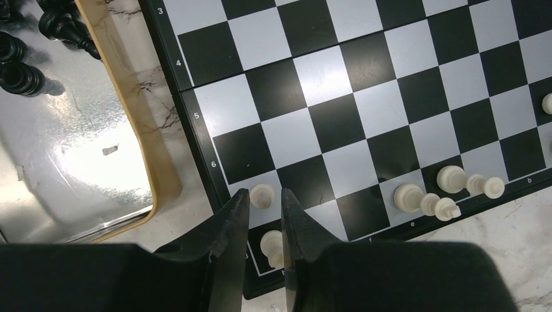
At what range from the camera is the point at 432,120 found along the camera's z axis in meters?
0.191

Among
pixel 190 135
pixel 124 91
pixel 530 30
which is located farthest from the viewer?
pixel 530 30

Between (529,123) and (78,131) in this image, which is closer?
(78,131)

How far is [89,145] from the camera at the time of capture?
0.589 ft

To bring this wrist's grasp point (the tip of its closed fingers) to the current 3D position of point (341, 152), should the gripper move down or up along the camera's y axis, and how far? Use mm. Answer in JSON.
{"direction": "up", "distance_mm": 23}

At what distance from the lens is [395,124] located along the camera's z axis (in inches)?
7.40

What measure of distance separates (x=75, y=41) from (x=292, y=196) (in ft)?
0.522

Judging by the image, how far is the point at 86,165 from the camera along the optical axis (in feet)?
0.591

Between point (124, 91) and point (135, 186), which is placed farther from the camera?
point (135, 186)

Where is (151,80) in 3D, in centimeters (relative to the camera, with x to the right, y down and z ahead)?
(-8.3, -5.2, 18.3)

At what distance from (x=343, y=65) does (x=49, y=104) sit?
0.188 metres

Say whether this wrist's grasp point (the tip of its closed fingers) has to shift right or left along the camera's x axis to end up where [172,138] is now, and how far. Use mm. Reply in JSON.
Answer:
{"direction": "left", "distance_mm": 64}

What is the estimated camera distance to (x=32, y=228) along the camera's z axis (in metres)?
0.179

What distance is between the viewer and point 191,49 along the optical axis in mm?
169

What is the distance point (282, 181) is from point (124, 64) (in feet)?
0.390

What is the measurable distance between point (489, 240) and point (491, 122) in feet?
0.315

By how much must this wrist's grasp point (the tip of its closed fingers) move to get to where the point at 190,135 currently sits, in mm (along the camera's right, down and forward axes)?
(-47, -34, 25)

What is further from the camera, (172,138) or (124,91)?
(172,138)

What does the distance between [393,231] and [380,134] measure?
68 millimetres

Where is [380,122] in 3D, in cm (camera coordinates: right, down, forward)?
(6.7, -2.4, 18.7)

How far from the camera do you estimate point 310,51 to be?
6.99 inches

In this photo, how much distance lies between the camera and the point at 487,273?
3.2 centimetres

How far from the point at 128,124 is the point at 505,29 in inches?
10.33

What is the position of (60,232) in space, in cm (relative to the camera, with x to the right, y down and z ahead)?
(-14.1, 4.7, 18.1)

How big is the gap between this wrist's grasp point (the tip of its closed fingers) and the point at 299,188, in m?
0.040

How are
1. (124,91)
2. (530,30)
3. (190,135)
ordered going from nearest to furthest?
1. (124,91)
2. (190,135)
3. (530,30)

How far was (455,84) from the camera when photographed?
0.626 ft
